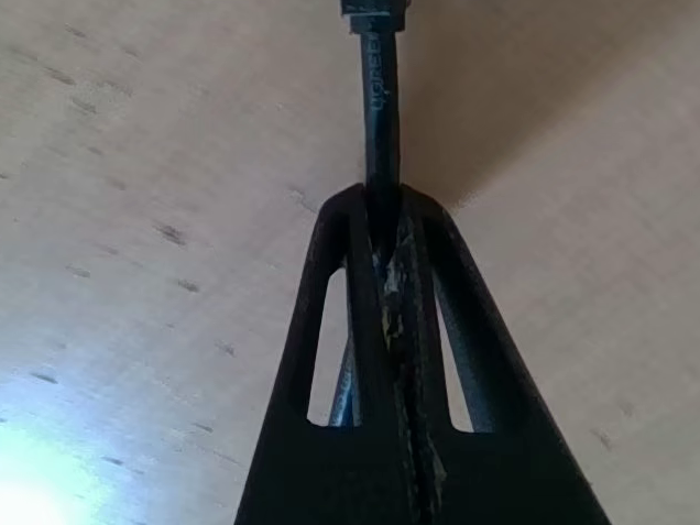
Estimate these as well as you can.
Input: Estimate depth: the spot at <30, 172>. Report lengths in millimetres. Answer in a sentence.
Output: The distance between the camera and the spot at <30, 172> comes out to 104 millimeters.
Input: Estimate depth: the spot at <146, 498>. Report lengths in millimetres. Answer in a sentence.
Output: The distance between the camera and the spot at <146, 498> comes out to 138 millimeters.
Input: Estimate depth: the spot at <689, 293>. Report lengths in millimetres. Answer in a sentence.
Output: The distance between the camera and the spot at <689, 293> comes out to 111 millimeters.
